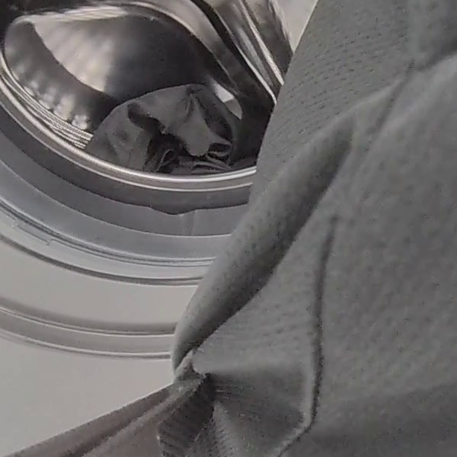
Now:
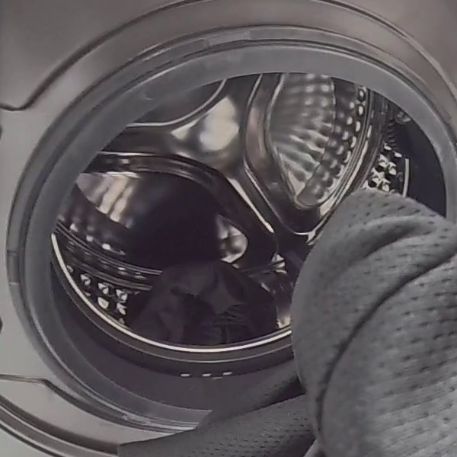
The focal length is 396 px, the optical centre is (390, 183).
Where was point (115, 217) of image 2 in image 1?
[82, 72]
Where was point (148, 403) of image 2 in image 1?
[57, 210]
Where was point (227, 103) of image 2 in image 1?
out of view
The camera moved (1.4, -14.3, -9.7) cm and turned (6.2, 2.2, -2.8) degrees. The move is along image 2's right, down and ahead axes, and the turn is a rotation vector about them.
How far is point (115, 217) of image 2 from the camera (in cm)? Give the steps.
Same point in image 1: (82, 72)
Lens distortion: too large to triangulate
Depth by eye: about 45.0 cm
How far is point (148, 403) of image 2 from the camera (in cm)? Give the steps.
Same point in image 1: (57, 210)
Lens distortion: too large to triangulate
Depth by eye: about 24.5 cm
